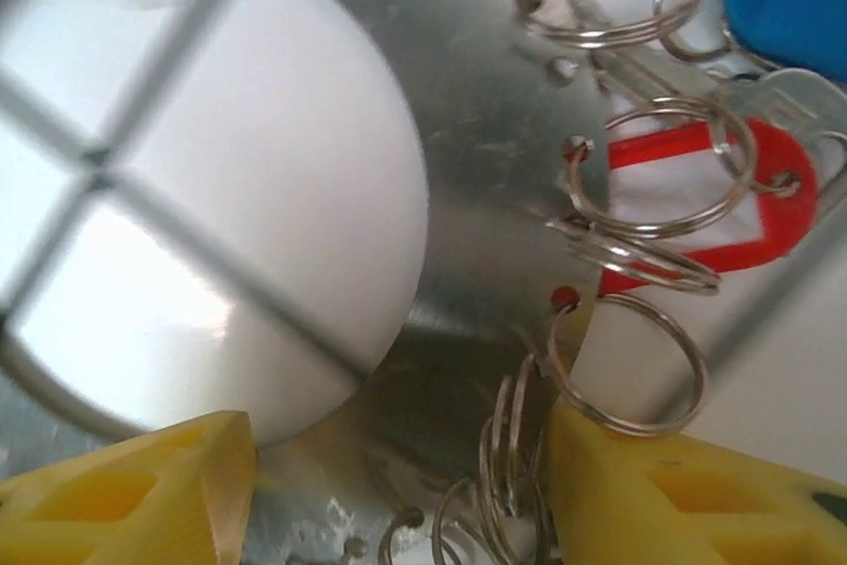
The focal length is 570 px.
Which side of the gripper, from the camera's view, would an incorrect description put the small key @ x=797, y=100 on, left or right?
Left.
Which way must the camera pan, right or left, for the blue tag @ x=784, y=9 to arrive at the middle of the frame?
Right.
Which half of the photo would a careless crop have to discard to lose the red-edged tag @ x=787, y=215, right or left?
Right.
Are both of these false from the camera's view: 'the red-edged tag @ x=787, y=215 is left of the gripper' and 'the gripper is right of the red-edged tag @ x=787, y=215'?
Yes.
